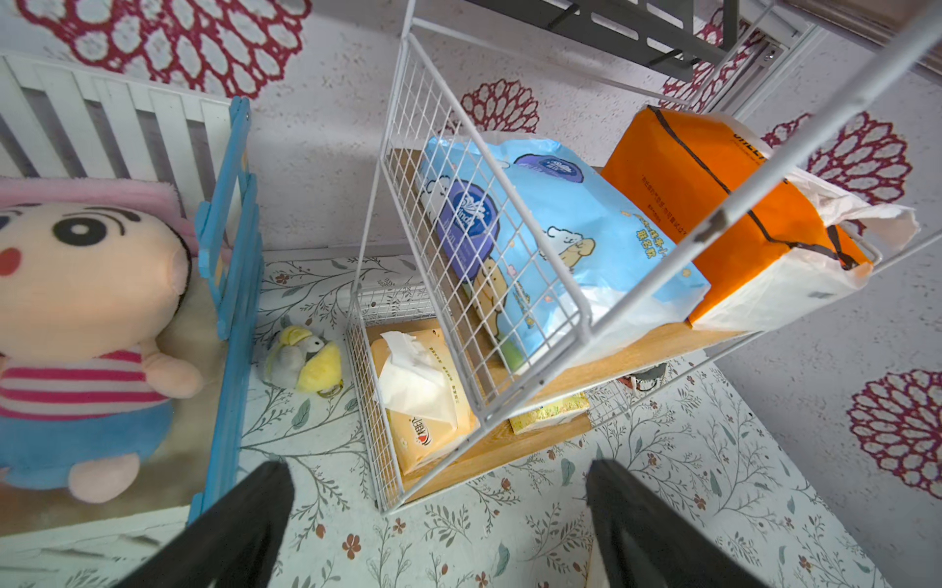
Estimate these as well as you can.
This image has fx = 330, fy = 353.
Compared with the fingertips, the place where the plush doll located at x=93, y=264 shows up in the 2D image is higher.
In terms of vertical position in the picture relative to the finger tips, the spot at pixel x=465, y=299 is further up.
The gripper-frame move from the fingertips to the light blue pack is 74 mm right, 38 mm up and 80 mm forward.
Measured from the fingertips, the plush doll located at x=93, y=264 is 238 mm away.
